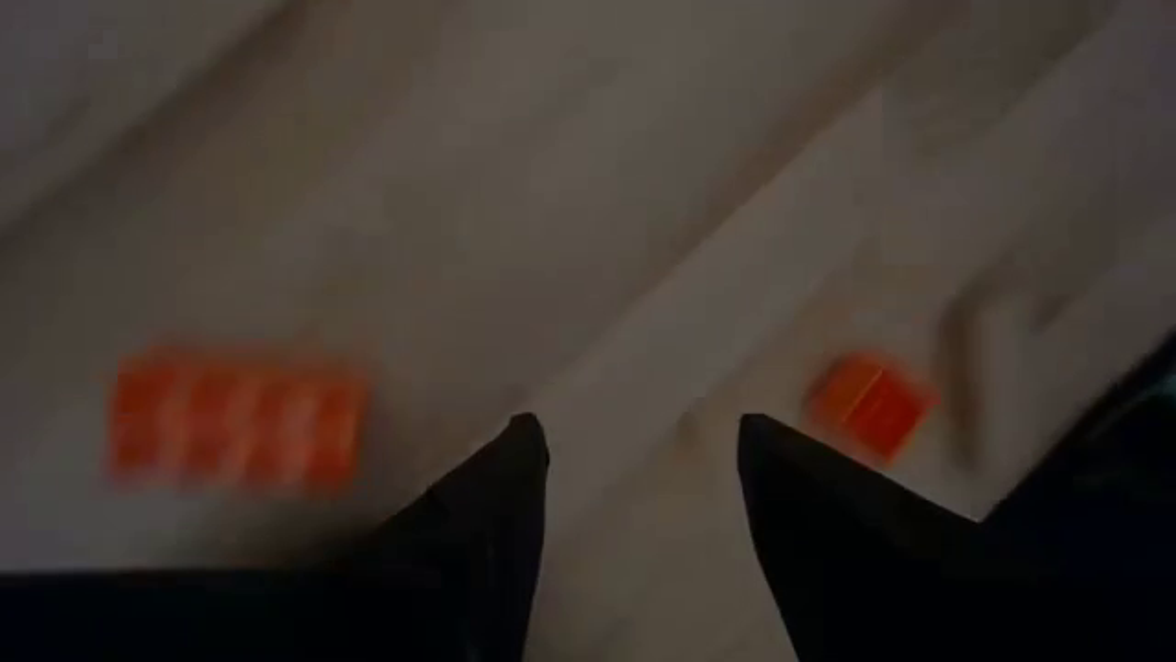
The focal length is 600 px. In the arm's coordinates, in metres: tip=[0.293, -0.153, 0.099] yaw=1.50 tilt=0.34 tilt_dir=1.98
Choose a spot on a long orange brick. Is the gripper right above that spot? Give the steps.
Long orange brick: pixel (232, 422)
Going straight down, the gripper lands at: (532, 336)
Gap right in the image ≈ -0.091 m
Gap up in the image ≈ -0.015 m
Image right, in the arm's axes = (cos(yaw), sin(yaw)) = (cos(1.50), sin(1.50)) = (0.071, 0.997)
Image up, in the arm's axes = (-sin(yaw), cos(yaw)) = (-0.997, 0.071)
Move = gap right × image right + gap up × image up = -0.091 × (0.071, 0.997) + (-0.015) × (-0.997, 0.071) = (0.008, -0.092) m
New position = tip + move = (0.293, -0.153) + (0.008, -0.092) = (0.301, -0.245) m
Length of the move = √(0.008² + (-0.092)²) = 0.092 m
Lined up (within 0.02 m)? 0.092 ≥ 0.02, so no
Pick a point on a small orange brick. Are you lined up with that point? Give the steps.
Small orange brick: pixel (868, 394)
Going straight down, the gripper lands at: (532, 336)
Gap right in the image ≈ 0.122 m
Gap up in the image ≈ -0.024 m
Image right, in the arm's axes = (cos(yaw), sin(yaw)) = (cos(1.50), sin(1.50)) = (0.071, 0.997)
Image up, in the arm's axes = (-sin(yaw), cos(yaw)) = (-0.997, 0.071)
Move = gap right × image right + gap up × image up = 0.122 × (0.071, 0.997) + (-0.024) × (-0.997, 0.071) = (0.033, 0.120) m
New position = tip + move = (0.293, -0.153) + (0.033, 0.120) = (0.326, -0.033) m
Length of the move = √(0.033² + 0.120²) = 0.124 m
Lined up (within 0.02 m)? 0.124 ≥ 0.02, so no
